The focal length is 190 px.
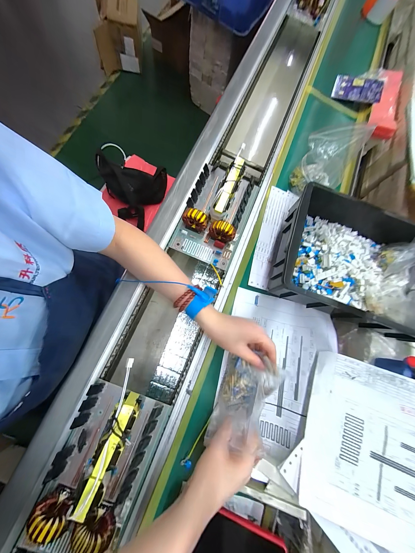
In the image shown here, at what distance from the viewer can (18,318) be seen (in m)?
0.193

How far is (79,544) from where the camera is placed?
0.238 m

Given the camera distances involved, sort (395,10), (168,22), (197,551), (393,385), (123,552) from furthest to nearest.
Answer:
(168,22) → (395,10) → (197,551) → (393,385) → (123,552)

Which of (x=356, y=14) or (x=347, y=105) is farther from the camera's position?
(x=356, y=14)

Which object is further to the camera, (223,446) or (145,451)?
(145,451)

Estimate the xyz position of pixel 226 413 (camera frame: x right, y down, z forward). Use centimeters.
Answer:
(2.9, 21.2, 29.2)

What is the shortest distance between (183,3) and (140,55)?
498mm

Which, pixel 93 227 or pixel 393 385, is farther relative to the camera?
pixel 393 385

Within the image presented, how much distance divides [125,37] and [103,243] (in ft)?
5.847

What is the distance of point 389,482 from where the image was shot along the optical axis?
255mm

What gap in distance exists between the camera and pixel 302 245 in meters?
0.377

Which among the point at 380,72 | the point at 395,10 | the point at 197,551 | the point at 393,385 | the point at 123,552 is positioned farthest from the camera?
the point at 395,10

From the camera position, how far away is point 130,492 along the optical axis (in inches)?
11.63

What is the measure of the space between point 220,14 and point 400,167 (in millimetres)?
1166

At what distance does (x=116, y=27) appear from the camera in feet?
3.875

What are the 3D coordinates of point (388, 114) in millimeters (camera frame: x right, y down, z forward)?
(534, -481, 559)

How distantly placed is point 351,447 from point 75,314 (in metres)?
0.442

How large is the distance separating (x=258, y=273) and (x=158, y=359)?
295 millimetres

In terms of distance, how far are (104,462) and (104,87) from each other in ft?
6.671

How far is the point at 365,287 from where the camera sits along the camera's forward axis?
1.151 ft

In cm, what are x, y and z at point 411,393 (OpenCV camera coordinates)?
(30.2, 17.3, 28.0)

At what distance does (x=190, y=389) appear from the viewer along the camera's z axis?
325mm

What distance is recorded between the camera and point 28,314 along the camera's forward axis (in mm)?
200
